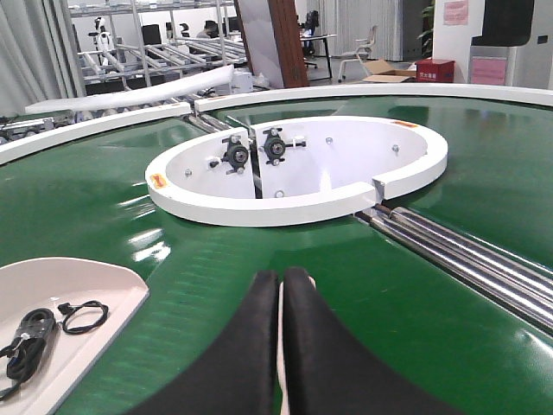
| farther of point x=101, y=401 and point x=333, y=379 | point x=101, y=401 |
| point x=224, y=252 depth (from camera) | 0.629 m |
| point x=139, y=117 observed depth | 1.471 m |
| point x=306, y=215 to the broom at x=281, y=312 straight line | 0.570 m |
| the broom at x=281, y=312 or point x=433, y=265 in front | the broom at x=281, y=312 |
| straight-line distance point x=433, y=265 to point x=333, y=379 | 0.524 m |
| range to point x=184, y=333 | 0.475 m |
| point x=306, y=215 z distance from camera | 0.672 m |
